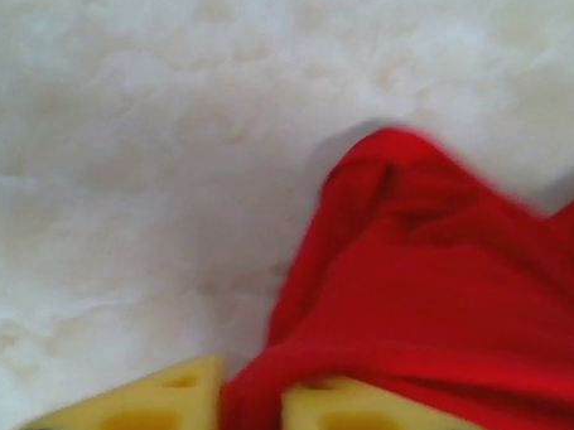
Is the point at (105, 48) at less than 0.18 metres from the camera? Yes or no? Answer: no
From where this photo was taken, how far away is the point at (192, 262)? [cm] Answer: 24 centimetres
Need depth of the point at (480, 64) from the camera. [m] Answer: 0.28 metres
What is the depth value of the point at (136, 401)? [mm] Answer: 72 millimetres
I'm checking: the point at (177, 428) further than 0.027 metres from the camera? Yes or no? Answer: yes
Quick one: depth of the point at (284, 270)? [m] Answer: 0.25 metres
